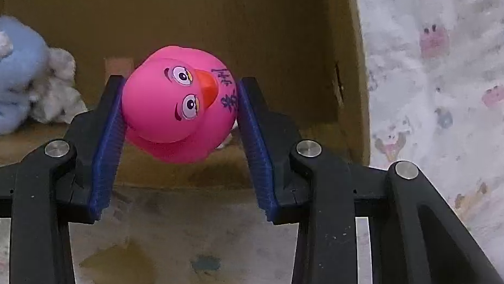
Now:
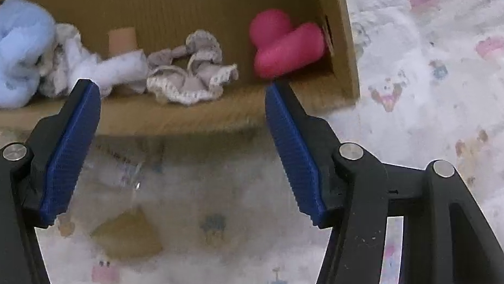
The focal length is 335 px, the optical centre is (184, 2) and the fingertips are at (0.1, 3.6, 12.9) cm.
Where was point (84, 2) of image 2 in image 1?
[79, 27]
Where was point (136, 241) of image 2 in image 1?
[126, 273]
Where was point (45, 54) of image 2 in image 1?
[36, 79]
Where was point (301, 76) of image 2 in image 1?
[305, 122]
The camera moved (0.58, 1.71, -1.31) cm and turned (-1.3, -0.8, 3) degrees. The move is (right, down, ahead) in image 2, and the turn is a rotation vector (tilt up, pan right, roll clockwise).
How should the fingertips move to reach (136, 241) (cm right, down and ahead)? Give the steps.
Same point in image 1: (126, 273)
Lens distortion: too large to triangulate
Estimated depth ≈ 17.4 cm
Right of the camera ≈ -3.1 cm
Down from the camera ≈ 15.4 cm
Offset = (right, down, depth) - fingertips = (-3.1, 15.4, 17.4) - (0.1, 3.6, 12.9) = (-3.2, 11.8, 4.5) cm
If I closed now, would that point be between the fingertips? no
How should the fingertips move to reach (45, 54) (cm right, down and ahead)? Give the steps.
Same point in image 1: (36, 79)
Lens distortion: too large to triangulate
Estimated depth ≈ 24.4 cm
Right of the camera ≈ -10.9 cm
Down from the camera ≈ 4.1 cm
Offset = (right, down, depth) - fingertips = (-10.9, 4.1, 24.4) - (0.1, 3.6, 12.9) = (-11.0, 0.5, 11.5) cm
If I closed now, would that point be between the fingertips? no
